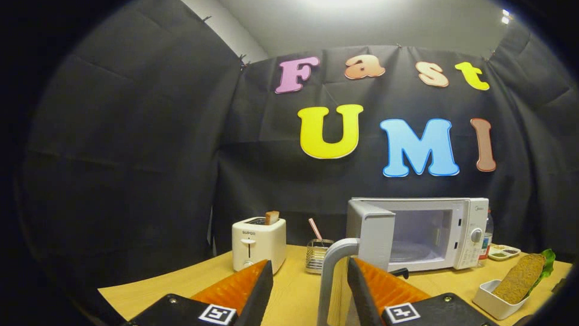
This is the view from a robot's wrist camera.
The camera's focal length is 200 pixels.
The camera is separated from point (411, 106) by 770 mm.
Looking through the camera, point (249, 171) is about 961 mm away.
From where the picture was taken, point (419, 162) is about 685 mm away.
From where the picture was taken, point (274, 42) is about 2129 mm away.
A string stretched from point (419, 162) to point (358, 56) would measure 833 mm.
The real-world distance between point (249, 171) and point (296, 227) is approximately 388 mm.
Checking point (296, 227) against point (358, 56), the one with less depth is point (296, 227).
